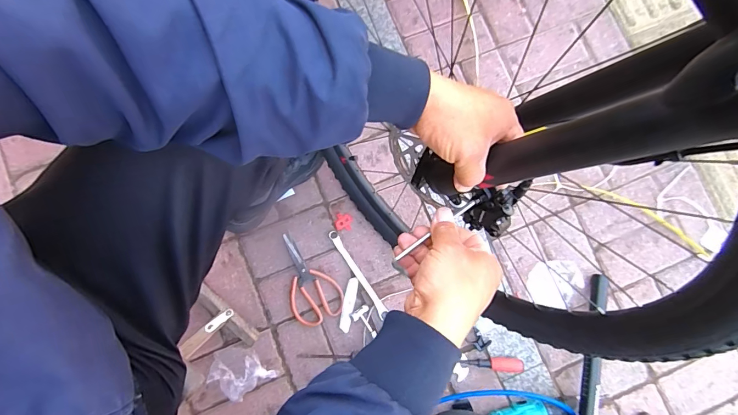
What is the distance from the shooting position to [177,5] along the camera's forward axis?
22.0cm

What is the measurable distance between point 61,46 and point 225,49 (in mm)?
82

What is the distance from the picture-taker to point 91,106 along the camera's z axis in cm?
22.0

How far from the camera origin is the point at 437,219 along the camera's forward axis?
0.382 metres

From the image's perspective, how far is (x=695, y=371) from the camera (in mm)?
790

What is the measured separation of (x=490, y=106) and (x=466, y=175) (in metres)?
0.064

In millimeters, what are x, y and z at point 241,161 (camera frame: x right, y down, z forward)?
(-102, -37, 300)

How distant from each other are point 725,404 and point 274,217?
101.5cm

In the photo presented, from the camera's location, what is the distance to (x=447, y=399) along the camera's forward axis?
75.3 centimetres

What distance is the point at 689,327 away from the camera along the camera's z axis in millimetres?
366

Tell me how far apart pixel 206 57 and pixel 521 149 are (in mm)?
252

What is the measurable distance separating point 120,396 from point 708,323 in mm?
479

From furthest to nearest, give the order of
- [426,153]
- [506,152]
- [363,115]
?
[426,153], [506,152], [363,115]

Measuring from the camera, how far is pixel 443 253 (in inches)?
13.26

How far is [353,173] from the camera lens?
0.743 meters

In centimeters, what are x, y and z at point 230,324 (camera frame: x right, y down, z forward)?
(-27.9, 23.4, 75.3)

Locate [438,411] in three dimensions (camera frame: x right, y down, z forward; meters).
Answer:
(0.139, 0.408, 0.750)

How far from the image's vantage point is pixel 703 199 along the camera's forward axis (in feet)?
2.632

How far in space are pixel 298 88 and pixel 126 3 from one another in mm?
106

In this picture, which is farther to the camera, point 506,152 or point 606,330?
point 606,330

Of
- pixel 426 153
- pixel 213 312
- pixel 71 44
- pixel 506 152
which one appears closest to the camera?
pixel 71 44

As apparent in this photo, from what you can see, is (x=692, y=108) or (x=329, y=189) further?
(x=329, y=189)

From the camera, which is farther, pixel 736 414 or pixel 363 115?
pixel 736 414
